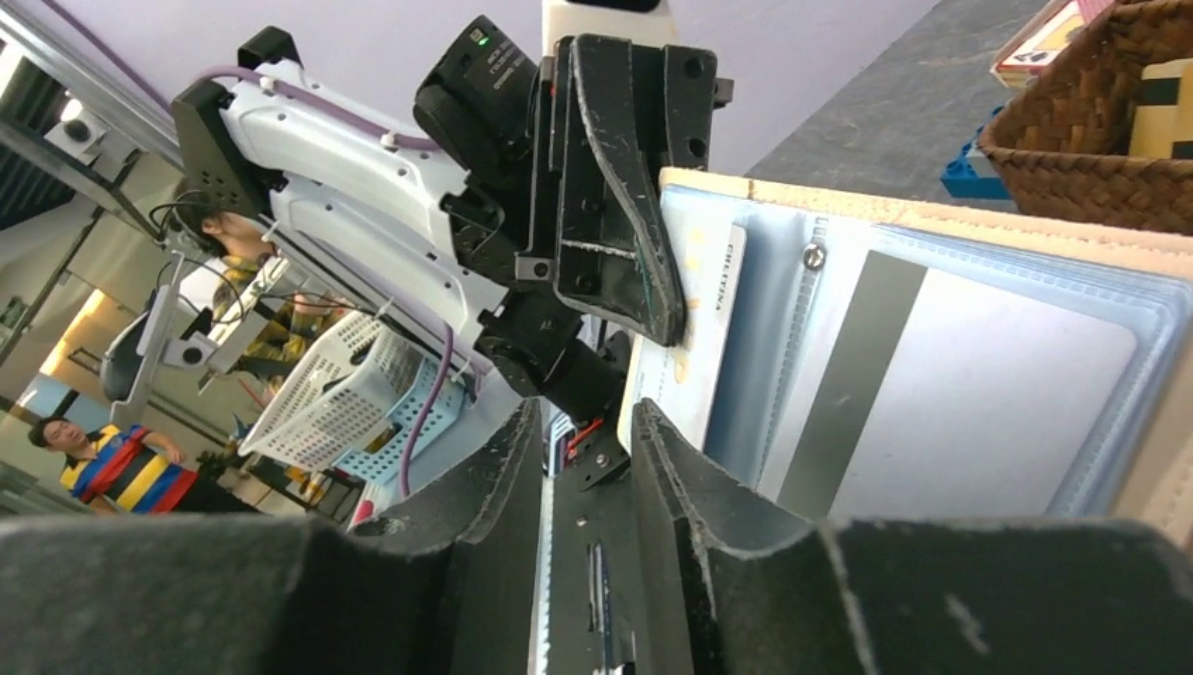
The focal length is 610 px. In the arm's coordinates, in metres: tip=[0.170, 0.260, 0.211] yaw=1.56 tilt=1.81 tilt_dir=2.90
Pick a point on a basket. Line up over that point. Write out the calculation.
Basket: at (1082, 97)
Spot straight below the gripper: below the image
Gap right in the image: about 0.212 m
Gap up in the image: about 0.216 m
Image right, in the arm's axes = (cos(yaw), sin(yaw)) = (cos(1.56), sin(1.56)) = (0.011, 1.000)
Image up, in the arm's axes = (-sin(yaw), cos(yaw)) = (-1.000, 0.011)
Move = gap right * image right + gap up * image up = 0.212 * (0.011, 1.000) + 0.216 * (-1.000, 0.011) = (-0.214, 0.214) m
Target = tip + move = (0.170, 0.260) + (-0.214, 0.214) = (-0.044, 0.474) m
Length of the move = sqrt((-0.214)^2 + 0.214^2) = 0.303 m
Lined up to begin with (within 0.02 m)? 0.303 >= 0.02, so no
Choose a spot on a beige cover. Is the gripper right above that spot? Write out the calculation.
Beige cover: at (1157, 488)
Spot straight below the gripper: below the image
Gap right in the image: about 0.083 m
Gap up in the image: about -0.047 m, ignoring height (the point only appears above the landing spot because of the viewpoint)
Image right, in the arm's axes = (cos(yaw), sin(yaw)) = (cos(1.56), sin(1.56)) = (0.011, 1.000)
Image up, in the arm's axes = (-sin(yaw), cos(yaw)) = (-1.000, 0.011)
Move = gap right * image right + gap up * image up = 0.083 * (0.011, 1.000) + (-0.047) * (-1.000, 0.011) = (0.048, 0.082) m
Target = tip + move = (0.170, 0.260) + (0.048, 0.082) = (0.218, 0.342) m
Length of the move = sqrt(0.048^2 + 0.082^2) = 0.095 m
Lined up (within 0.02 m)? 0.095 >= 0.02, so no
